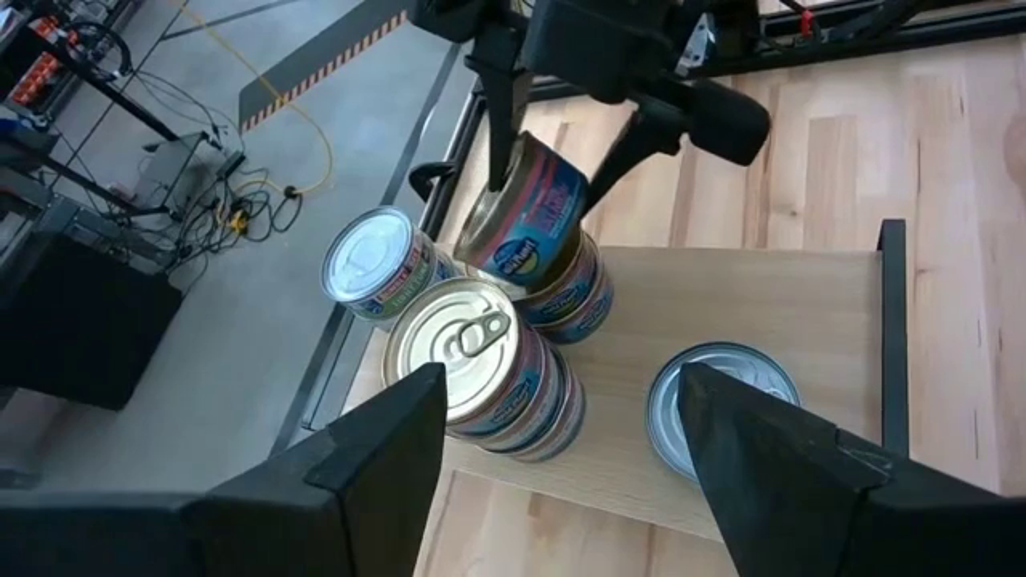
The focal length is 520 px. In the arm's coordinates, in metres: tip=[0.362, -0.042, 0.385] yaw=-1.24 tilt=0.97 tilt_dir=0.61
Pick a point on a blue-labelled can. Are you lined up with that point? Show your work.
Blue-labelled can: at (568, 330)
Going straight down, the gripper lands at: (694, 531)
Gap right in the image: about -0.062 m
Gap up in the image: about 0.133 m
Image right, in the arm's axes = (cos(yaw), sin(yaw)) = (cos(-1.24), sin(-1.24)) = (0.325, -0.946)
Image up, in the arm's axes = (-sin(yaw), cos(yaw)) = (0.946, 0.325)
Move = gap right * image right + gap up * image up = -0.062 * (0.325, -0.946) + 0.133 * (0.946, 0.325) = (0.106, 0.102) m
Target = tip + move = (0.362, -0.042) + (0.106, 0.102) = (0.468, 0.060) m
Distance to move = sqrt(0.106^2 + 0.102^2) = 0.147 m
Lined up (within 0.02 m)? 0.147 >= 0.02, so no
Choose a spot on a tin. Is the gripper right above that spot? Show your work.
Tin: at (521, 225)
Going straight down, the gripper lands at: (694, 531)
Gap right in the image: about -0.051 m
Gap up in the image: about 0.140 m
Image right, in the arm's axes = (cos(yaw), sin(yaw)) = (cos(-1.24), sin(-1.24)) = (0.325, -0.946)
Image up, in the arm's axes = (-sin(yaw), cos(yaw)) = (0.946, 0.325)
Move = gap right * image right + gap up * image up = -0.051 * (0.325, -0.946) + 0.140 * (0.946, 0.325) = (0.116, 0.094) m
Target = tip + move = (0.362, -0.042) + (0.116, 0.094) = (0.478, 0.052) m
Distance to move = sqrt(0.116^2 + 0.094^2) = 0.149 m
Lined up (within 0.02 m)? 0.149 >= 0.02, so no
